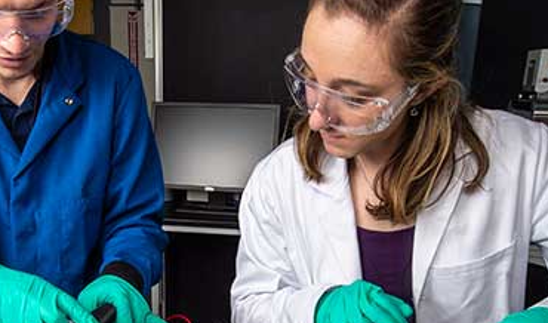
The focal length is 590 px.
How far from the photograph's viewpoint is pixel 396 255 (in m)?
1.20

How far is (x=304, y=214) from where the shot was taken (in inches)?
48.5

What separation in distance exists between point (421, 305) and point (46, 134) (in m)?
0.80

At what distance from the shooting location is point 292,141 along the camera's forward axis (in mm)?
1271

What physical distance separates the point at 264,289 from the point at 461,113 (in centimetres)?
49

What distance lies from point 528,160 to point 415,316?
1.13 ft

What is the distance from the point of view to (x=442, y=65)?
103cm

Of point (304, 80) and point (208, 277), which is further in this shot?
point (208, 277)

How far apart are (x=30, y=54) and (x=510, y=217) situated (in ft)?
3.00

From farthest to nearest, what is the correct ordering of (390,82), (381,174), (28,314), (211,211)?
(211,211) → (381,174) → (390,82) → (28,314)

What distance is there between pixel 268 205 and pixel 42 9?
589 mm

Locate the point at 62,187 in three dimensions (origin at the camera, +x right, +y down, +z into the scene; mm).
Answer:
(-425, 50, 1148)

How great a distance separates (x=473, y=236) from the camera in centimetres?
118

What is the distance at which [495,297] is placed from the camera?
121 cm

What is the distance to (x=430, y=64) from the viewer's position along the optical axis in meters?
1.00

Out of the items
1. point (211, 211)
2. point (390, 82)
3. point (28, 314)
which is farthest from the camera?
point (211, 211)

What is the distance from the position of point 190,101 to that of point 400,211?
185 cm

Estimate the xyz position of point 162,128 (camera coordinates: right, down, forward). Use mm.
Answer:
(-523, -153, 2740)

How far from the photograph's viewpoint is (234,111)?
2.76m

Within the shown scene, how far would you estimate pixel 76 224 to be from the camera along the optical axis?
117 centimetres

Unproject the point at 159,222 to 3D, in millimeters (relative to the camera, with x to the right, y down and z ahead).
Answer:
(-264, 140, 1332)

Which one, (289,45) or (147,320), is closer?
(147,320)

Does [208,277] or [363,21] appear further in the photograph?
[208,277]
